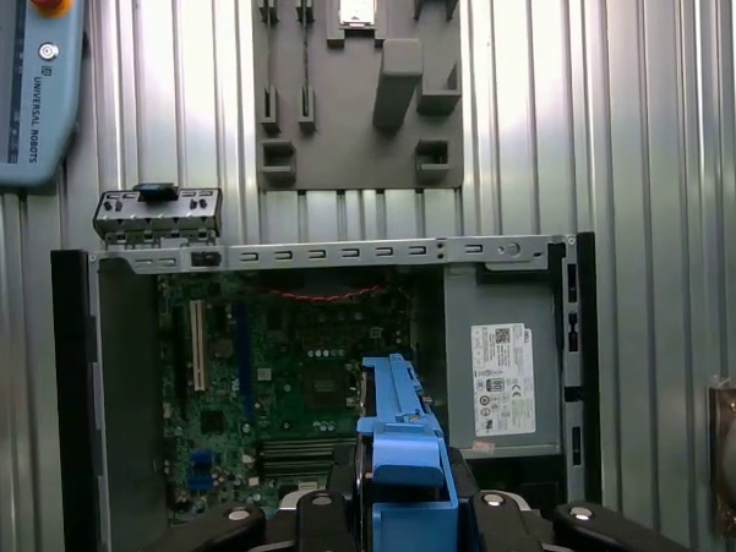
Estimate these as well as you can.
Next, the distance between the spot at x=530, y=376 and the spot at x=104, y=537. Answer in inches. 12.1 in.
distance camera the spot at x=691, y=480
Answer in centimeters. 50.6 cm.
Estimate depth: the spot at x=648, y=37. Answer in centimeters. 50.7 cm.
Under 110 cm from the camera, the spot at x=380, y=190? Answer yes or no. Yes.
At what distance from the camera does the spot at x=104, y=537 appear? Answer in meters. 0.319 m.
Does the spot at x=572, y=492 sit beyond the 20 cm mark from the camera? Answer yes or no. Yes.
